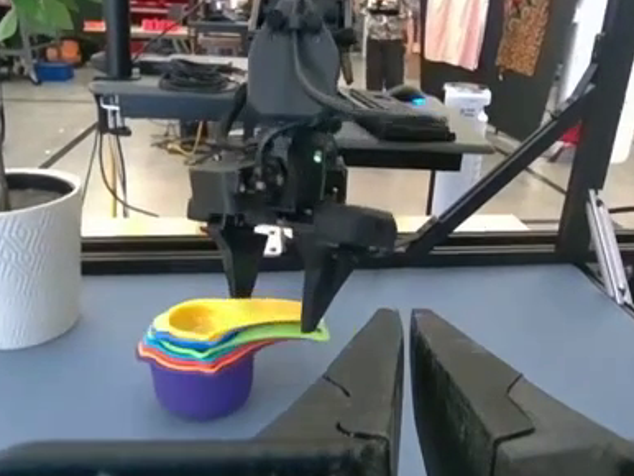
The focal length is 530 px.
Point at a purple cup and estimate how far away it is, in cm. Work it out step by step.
Position in the image: (197, 396)
Edges: (157, 394), (250, 386)
Span in pixels = √((250 - 157)² + (394 - 386)²) = 93 px
Physical span ≈ 7.2 cm
Distance from the camera = focal length · physical span / span in pixels = 530 · 7.2 / 93 = 41.0 cm
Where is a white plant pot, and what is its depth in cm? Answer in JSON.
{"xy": [4, 255], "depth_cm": 43.3}
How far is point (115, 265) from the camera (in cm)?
61.8
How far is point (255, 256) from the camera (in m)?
0.480
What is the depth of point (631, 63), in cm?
62.5
